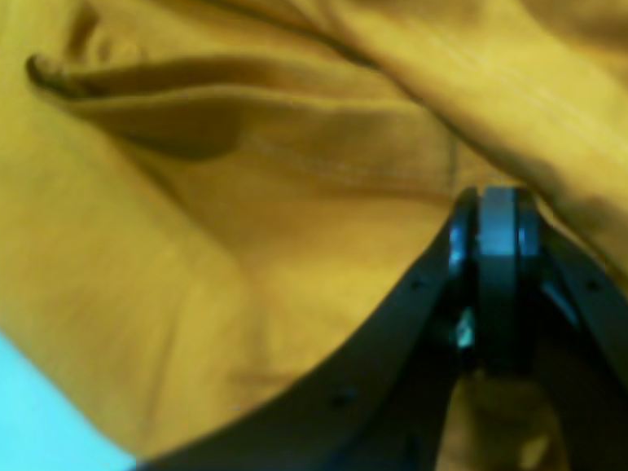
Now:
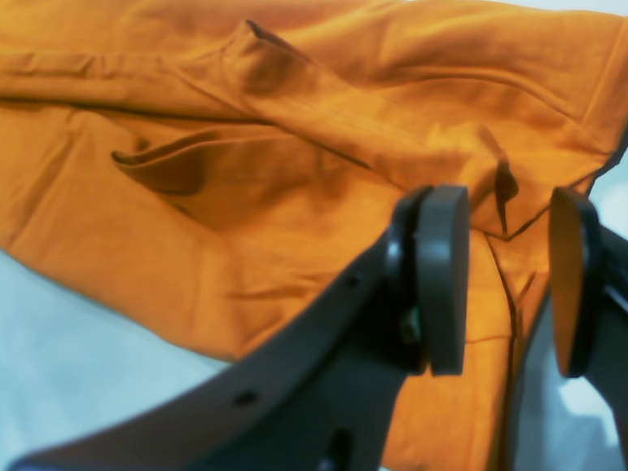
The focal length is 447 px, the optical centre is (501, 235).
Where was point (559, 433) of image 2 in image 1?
out of view
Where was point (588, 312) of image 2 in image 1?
on the gripper
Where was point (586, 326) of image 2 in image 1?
on the gripper
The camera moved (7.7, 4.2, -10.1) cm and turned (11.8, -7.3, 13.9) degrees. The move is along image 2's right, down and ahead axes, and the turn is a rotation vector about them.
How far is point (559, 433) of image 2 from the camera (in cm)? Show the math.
Same point in image 1: out of view, so can't triangulate
Depth by eye ≈ 19.9 cm
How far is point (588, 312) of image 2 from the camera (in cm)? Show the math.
Same point in image 1: it moves with the camera, so can't triangulate
Depth by eye ≈ 9.0 cm
